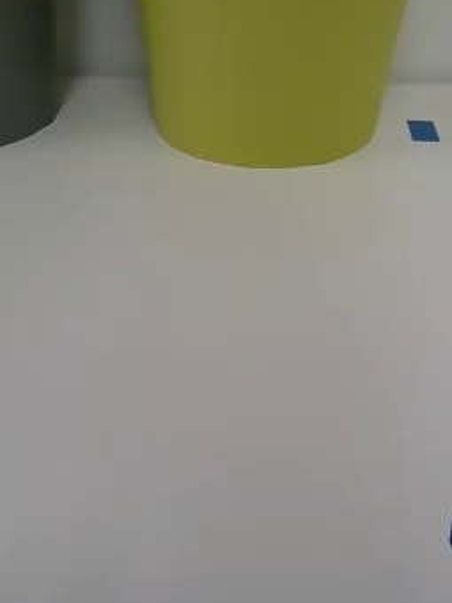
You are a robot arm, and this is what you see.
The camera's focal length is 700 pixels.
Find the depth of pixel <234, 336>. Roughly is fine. Estimated at 31 centimeters.
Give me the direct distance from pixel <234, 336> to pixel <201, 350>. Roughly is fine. I get 2 centimeters.
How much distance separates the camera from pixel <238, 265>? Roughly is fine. Around 36 centimeters.
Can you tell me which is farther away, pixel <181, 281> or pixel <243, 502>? I think pixel <181, 281>.
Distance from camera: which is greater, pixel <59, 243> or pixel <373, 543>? That's pixel <59, 243>.
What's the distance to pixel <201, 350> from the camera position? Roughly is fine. It's 30 centimeters away.
